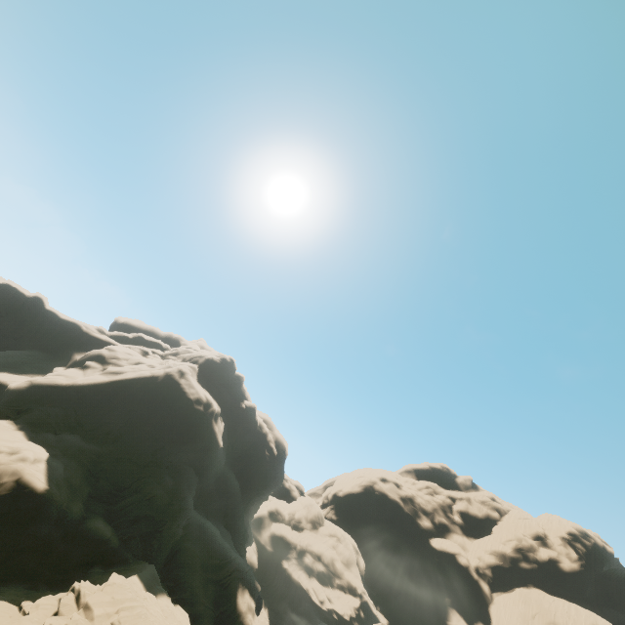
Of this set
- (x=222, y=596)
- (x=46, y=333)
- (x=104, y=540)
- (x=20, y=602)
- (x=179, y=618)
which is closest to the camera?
(x=20, y=602)

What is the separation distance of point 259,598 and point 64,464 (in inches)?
1485

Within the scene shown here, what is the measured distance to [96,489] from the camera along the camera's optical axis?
1254 inches

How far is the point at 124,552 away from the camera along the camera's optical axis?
29.2 metres

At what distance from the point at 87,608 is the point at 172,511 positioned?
1644cm

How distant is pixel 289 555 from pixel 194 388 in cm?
5576

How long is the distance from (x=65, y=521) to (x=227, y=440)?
93.7ft

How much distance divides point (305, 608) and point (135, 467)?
58.0 metres

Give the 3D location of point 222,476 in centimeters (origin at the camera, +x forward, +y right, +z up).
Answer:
(5028, -1453, -2632)

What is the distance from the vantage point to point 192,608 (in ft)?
109

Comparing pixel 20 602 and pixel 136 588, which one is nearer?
pixel 20 602

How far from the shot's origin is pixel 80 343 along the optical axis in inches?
1874

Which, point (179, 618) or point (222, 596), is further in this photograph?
point (222, 596)

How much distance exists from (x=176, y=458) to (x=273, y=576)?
53312 mm

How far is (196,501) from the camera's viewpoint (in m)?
45.2

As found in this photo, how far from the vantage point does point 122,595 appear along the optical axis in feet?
69.3

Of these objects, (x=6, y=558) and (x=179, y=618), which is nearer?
(x=6, y=558)

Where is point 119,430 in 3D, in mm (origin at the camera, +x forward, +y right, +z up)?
(36719, -22662, -13827)

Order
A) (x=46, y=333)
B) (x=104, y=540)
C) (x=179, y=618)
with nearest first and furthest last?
(x=179, y=618) < (x=104, y=540) < (x=46, y=333)

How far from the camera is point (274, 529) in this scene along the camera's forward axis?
7906 cm

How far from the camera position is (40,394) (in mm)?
33469

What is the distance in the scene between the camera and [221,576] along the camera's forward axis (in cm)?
3903

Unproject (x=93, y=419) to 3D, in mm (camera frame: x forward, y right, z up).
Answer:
(36594, -25673, -12522)
